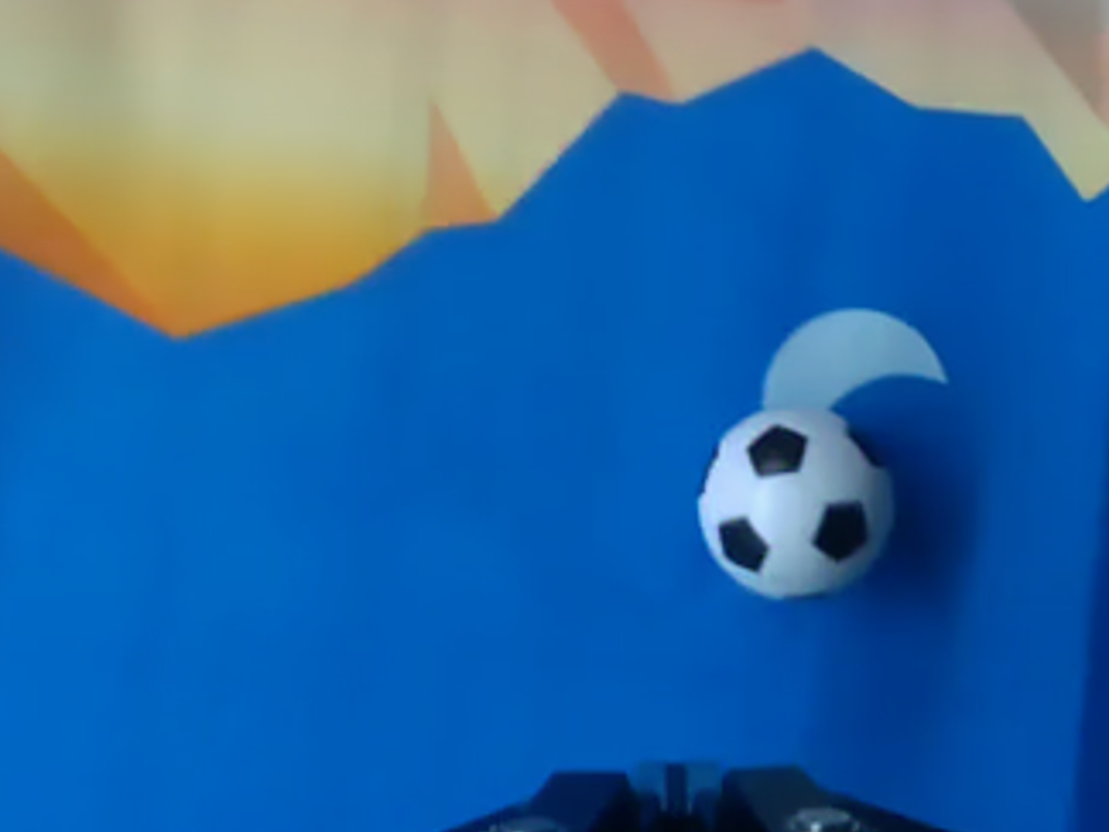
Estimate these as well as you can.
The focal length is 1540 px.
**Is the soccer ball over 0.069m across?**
no

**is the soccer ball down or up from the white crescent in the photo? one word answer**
down

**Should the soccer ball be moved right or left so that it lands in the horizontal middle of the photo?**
left

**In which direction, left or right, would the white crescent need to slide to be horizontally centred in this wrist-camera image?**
left

